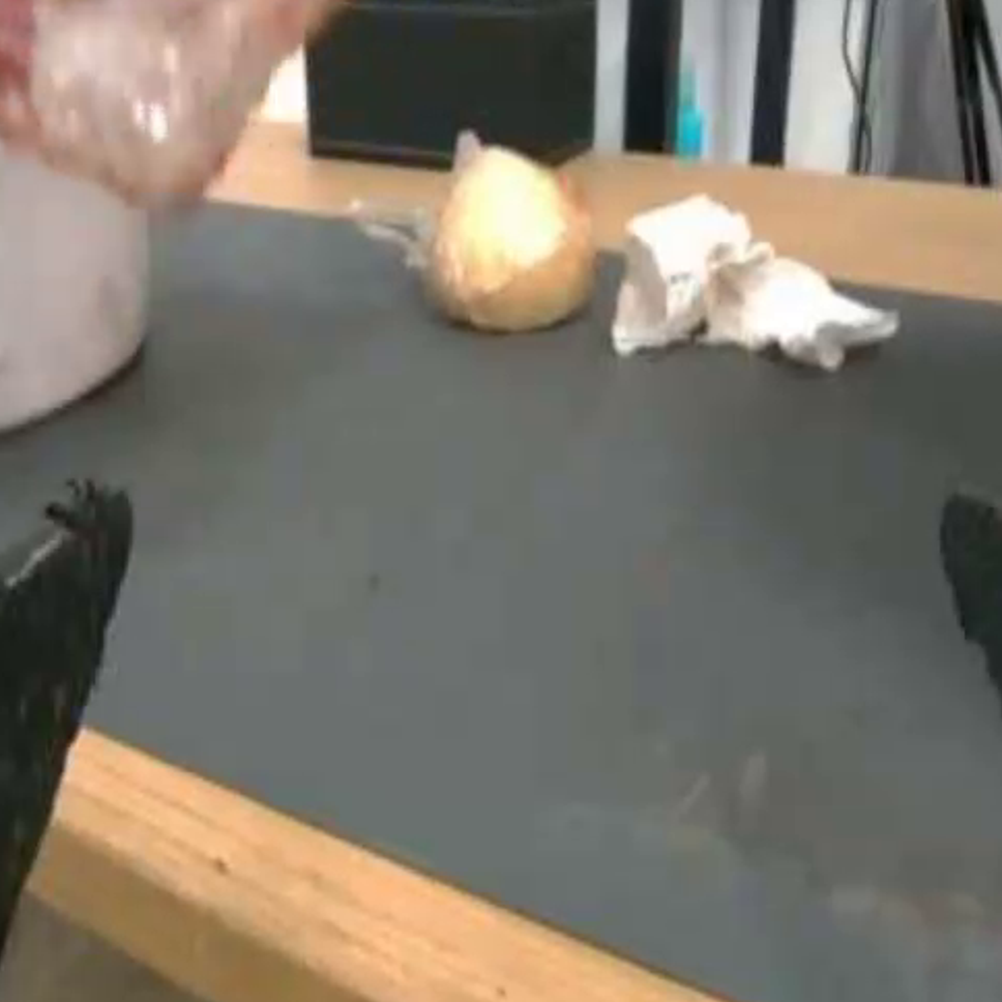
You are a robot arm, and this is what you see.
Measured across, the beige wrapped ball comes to 3.0 inches.
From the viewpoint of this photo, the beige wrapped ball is 18.0 inches away.
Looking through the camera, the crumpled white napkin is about 17.2 inches away.
